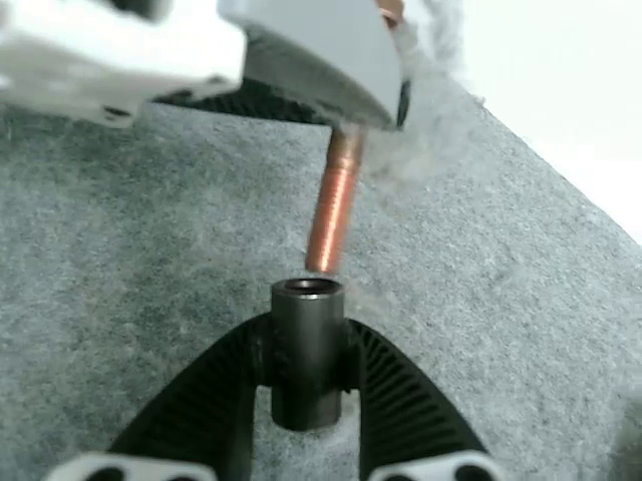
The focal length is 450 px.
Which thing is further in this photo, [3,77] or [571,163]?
[571,163]

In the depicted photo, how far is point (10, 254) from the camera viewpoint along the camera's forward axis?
18.5 cm

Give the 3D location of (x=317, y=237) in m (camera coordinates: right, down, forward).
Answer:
(-0.004, -0.001, 0.110)

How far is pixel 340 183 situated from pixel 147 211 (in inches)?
5.70

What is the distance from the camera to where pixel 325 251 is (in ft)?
0.358

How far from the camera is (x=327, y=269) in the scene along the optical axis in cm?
10.9

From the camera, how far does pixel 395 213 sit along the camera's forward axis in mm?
298

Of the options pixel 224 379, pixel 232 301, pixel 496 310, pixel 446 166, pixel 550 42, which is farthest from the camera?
pixel 550 42

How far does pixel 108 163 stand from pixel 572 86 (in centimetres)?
38.0

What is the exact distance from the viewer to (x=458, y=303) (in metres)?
0.270

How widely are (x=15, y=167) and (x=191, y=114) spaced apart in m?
0.102

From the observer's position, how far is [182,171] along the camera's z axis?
9.77 inches

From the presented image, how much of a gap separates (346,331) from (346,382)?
0.043 feet

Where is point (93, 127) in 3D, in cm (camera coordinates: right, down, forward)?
(-12.8, -6.1, 24.3)

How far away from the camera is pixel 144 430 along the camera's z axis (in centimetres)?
8.0

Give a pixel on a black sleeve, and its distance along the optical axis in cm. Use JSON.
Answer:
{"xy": [303, 346], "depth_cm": 11.1}

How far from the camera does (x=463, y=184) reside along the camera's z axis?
0.354 m

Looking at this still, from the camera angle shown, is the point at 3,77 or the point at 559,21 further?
the point at 559,21
